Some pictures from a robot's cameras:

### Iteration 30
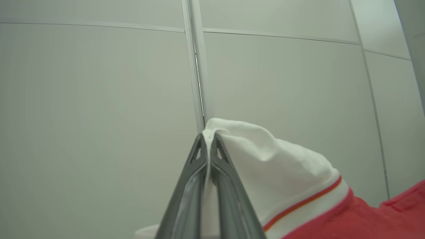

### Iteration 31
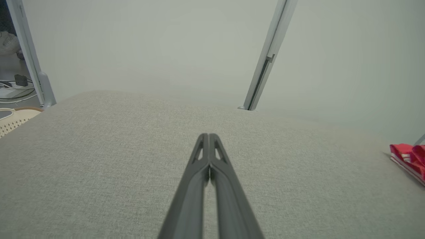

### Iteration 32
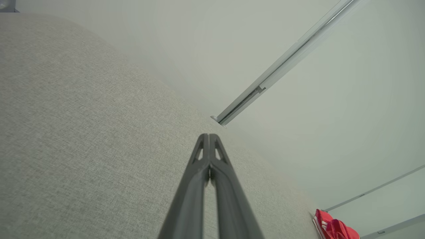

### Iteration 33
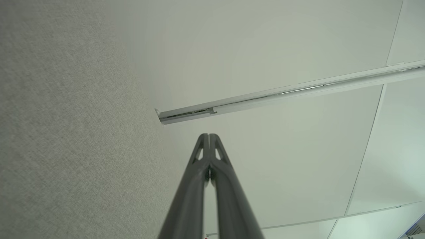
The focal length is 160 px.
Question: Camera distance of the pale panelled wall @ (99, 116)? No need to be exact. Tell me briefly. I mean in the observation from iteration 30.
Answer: Estimated at 52cm.

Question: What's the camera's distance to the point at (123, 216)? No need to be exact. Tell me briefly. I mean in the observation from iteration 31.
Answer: It's 18cm away.

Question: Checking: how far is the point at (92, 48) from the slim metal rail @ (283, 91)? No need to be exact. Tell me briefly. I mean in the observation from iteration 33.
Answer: It's about 70cm.

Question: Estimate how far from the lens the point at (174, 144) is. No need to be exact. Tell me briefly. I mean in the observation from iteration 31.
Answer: About 29cm.

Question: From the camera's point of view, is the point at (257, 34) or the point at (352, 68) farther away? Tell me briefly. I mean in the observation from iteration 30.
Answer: The more distant is the point at (352, 68).

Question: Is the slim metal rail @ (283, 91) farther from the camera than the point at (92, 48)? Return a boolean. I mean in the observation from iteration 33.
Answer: True

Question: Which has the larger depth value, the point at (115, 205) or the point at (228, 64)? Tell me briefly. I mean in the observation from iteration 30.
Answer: It's the point at (228, 64).

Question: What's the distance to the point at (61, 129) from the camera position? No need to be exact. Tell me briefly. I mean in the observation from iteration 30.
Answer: Its depth is about 48cm.

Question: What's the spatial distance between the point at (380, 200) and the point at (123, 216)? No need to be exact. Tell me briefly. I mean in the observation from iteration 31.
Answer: roughly 41cm

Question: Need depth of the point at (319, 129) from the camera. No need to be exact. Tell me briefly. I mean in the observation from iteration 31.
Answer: The depth is 48cm.

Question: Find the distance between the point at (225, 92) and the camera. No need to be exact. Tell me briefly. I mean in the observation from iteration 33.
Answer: 72cm or so.

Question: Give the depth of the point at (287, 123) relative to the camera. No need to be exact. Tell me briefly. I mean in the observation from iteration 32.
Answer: The point at (287, 123) sits about 81cm away.

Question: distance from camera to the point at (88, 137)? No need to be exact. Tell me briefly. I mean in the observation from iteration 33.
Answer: Estimated at 19cm.

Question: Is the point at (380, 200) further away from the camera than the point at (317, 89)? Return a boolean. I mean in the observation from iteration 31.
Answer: False

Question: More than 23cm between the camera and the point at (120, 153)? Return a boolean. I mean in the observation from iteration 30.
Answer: True

